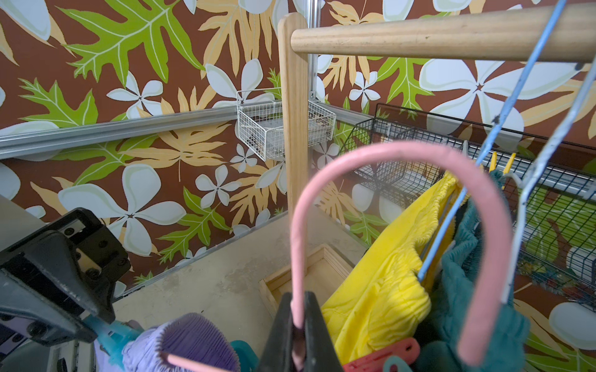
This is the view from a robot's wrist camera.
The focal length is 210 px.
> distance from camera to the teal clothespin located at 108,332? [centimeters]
15.0 centimeters, roughly.
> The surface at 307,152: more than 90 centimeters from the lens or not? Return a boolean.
False
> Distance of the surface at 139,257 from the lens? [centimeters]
The surface at 139,257 sits about 60.7 centimeters away.
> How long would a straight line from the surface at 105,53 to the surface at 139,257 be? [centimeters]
That's roughly 48.6 centimeters.
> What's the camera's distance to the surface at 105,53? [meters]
Somewhere near 0.402 meters.
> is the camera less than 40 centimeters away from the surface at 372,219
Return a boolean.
False
